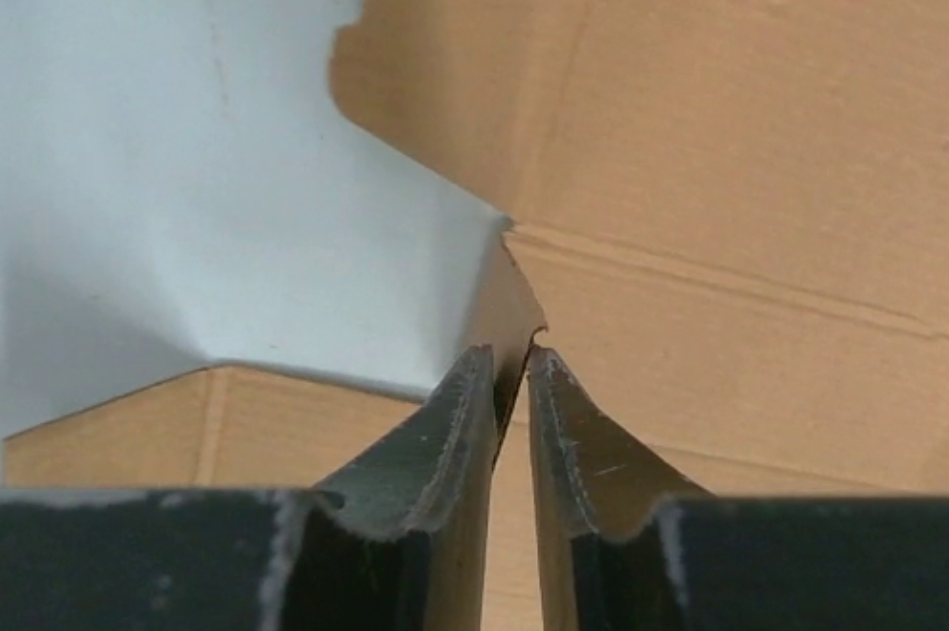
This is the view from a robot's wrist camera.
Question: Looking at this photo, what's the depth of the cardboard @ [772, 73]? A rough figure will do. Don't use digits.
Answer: Seventeen centimetres

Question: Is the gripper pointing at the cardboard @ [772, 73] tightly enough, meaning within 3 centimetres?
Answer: No

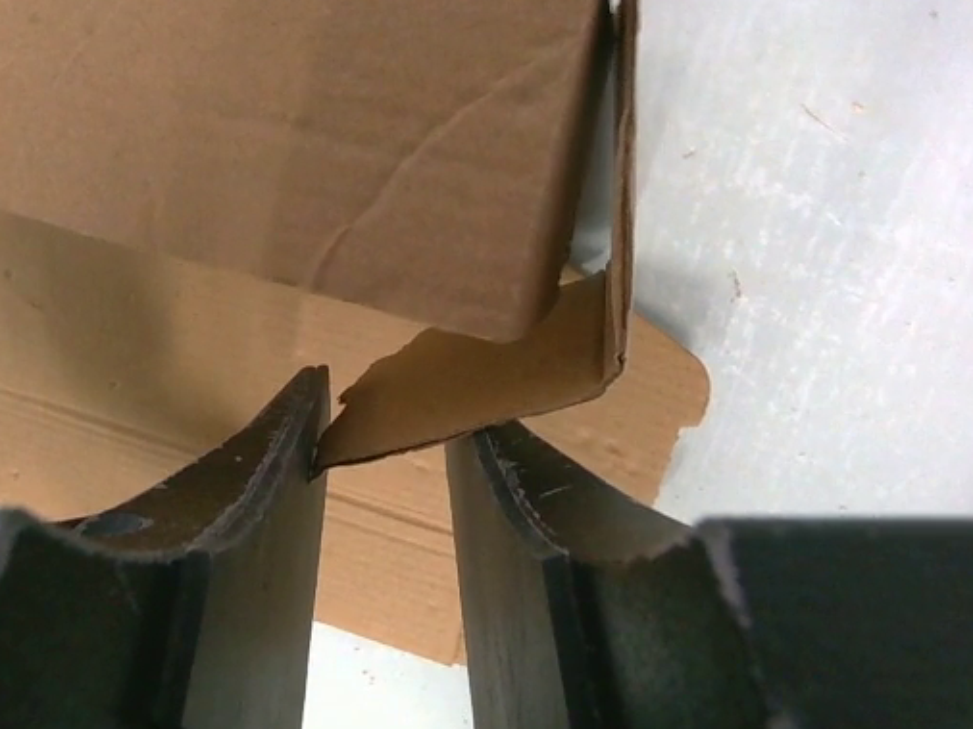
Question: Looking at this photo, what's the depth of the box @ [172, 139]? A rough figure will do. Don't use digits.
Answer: Ten centimetres

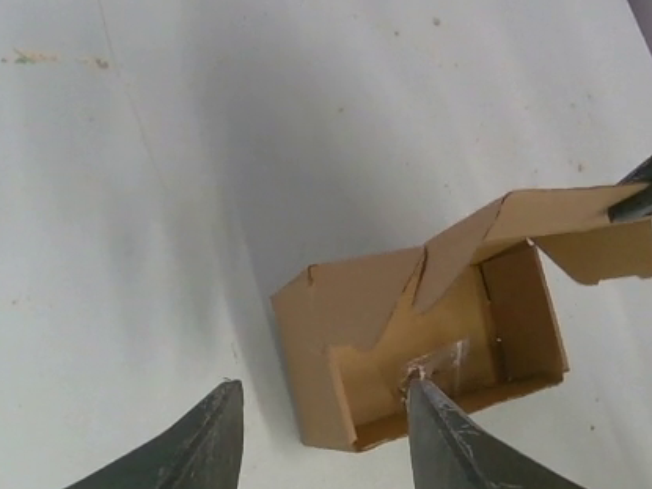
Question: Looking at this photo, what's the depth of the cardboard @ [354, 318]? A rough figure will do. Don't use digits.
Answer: Twenty-nine centimetres

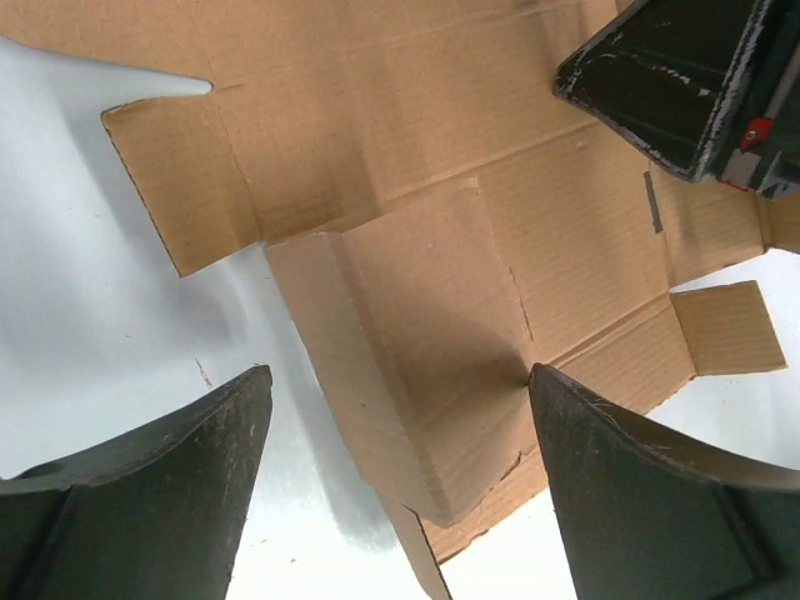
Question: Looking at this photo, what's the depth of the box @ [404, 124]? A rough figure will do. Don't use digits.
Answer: Seventeen centimetres

